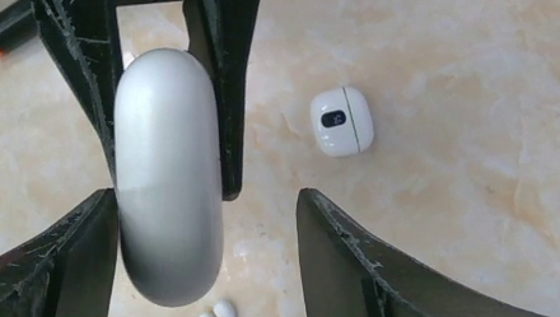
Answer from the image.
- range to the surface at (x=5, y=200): 465 millimeters
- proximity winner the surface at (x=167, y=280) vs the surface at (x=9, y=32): The surface at (x=167, y=280)
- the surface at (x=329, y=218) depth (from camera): 121 millimeters
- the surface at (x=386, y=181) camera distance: 439 millimeters
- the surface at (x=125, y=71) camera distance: 149 millimeters
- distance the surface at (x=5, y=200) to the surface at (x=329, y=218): 427 millimeters
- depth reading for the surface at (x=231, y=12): 149 millimeters
